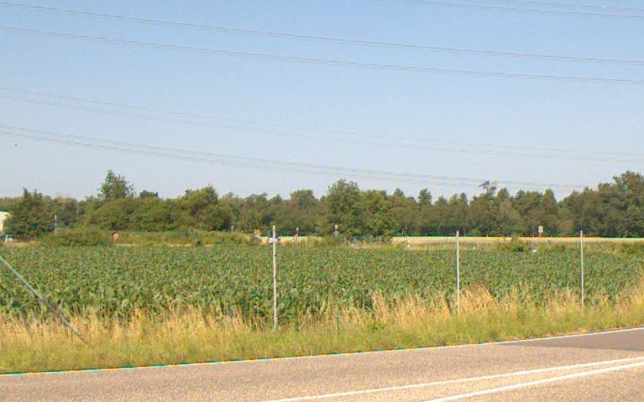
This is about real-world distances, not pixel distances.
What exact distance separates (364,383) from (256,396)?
1.81m

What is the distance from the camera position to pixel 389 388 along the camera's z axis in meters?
14.0

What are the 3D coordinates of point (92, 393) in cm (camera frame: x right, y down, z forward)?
(-246, 197, 1364)

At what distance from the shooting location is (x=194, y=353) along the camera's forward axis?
58.0 feet

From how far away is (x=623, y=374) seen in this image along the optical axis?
15.8 m

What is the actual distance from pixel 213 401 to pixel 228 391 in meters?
0.90

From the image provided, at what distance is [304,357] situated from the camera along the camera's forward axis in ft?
61.4

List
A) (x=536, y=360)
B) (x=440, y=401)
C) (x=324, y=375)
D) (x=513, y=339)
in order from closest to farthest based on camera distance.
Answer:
1. (x=440, y=401)
2. (x=324, y=375)
3. (x=536, y=360)
4. (x=513, y=339)

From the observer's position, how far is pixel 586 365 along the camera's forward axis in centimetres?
1693

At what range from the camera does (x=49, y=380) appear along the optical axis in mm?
15190

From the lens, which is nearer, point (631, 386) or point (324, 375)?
point (631, 386)

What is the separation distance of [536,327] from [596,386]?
9.57 m

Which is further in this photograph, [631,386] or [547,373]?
[547,373]

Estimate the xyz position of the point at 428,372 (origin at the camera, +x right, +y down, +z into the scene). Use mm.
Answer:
(1354, 2081, 15839)

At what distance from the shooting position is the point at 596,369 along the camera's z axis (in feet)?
53.3

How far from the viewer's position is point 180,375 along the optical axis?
15.6 m

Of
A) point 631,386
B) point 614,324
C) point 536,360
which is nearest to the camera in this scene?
point 631,386

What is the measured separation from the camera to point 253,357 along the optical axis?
1814 cm

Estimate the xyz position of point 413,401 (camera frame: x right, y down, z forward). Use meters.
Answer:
(0.94, 1.96, 12.79)

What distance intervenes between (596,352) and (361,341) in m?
3.70

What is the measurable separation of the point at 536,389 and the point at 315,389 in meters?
2.48

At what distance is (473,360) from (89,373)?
5332 mm
